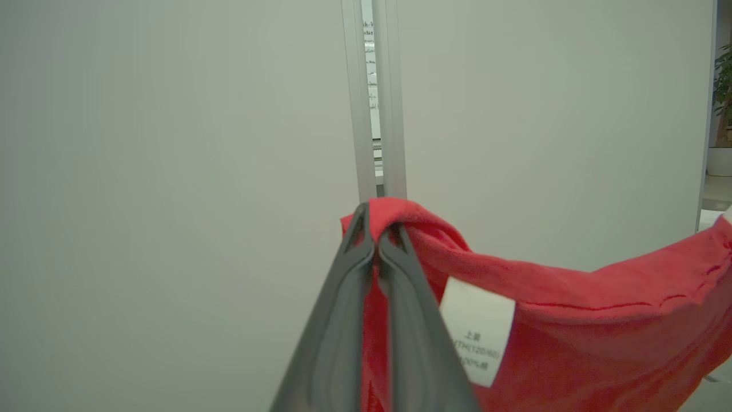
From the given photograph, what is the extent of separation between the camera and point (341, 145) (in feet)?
1.384

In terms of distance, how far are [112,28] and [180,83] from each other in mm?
100

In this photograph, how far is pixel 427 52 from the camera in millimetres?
445

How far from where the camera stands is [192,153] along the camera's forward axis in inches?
14.42

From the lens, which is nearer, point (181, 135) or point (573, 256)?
point (181, 135)

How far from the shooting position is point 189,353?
1.282ft

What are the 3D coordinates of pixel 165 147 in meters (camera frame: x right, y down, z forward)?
(-0.260, -0.066, 0.357)

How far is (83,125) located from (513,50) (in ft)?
2.127

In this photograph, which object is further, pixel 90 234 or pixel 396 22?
pixel 396 22

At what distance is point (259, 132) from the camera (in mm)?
388

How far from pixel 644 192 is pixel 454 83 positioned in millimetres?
543

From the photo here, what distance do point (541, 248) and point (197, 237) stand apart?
0.603 meters

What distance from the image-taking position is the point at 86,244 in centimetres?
34.4

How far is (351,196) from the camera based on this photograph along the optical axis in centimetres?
43.4

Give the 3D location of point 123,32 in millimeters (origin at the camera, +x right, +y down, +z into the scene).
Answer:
(-300, -206, 329)

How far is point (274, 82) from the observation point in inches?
15.25

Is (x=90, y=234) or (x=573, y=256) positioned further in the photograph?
(x=573, y=256)

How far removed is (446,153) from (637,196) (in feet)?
1.655

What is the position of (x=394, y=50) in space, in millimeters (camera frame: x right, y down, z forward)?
(45, -234, 437)

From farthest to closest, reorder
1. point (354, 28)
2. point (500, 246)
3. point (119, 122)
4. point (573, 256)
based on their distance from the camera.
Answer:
1. point (573, 256)
2. point (500, 246)
3. point (354, 28)
4. point (119, 122)

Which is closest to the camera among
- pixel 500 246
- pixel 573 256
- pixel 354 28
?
pixel 354 28

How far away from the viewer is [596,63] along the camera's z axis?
52.7cm

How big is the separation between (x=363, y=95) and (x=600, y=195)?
0.540 meters
